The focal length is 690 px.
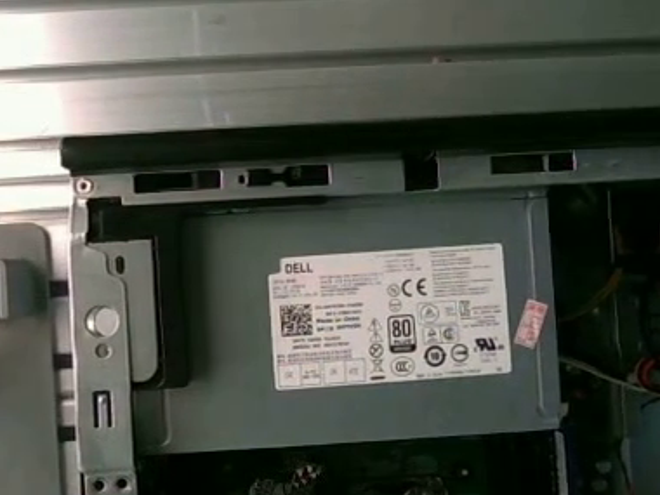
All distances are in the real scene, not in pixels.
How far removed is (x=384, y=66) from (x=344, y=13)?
3.8 centimetres

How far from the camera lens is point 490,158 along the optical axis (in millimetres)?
224

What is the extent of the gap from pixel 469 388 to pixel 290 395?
2.29 inches

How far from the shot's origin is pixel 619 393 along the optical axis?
15.48 inches

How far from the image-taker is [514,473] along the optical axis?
0.378 metres

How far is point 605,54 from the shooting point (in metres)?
0.411

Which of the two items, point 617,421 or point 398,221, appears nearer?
point 398,221

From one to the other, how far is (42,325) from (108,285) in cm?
18.2

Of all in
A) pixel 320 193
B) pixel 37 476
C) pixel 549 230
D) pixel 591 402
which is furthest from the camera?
pixel 591 402

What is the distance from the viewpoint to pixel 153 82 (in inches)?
14.69

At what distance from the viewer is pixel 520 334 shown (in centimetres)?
23.4

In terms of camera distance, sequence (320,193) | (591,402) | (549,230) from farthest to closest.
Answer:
(591,402)
(549,230)
(320,193)

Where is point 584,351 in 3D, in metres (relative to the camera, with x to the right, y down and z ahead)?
(0.136, 0.056, 0.391)

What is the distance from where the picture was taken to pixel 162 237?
21.0 centimetres

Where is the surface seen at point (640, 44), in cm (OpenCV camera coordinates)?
(17.5, -11.6, 41.4)

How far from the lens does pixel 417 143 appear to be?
0.714 feet

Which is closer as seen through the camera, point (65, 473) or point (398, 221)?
point (398, 221)

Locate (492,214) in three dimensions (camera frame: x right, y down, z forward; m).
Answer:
(0.052, -0.011, 0.233)

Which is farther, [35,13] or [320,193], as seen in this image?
[35,13]

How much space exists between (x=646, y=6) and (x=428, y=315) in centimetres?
28.7

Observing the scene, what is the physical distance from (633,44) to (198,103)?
9.82 inches

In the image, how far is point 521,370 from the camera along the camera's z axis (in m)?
0.234

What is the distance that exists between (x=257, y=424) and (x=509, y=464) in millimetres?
204
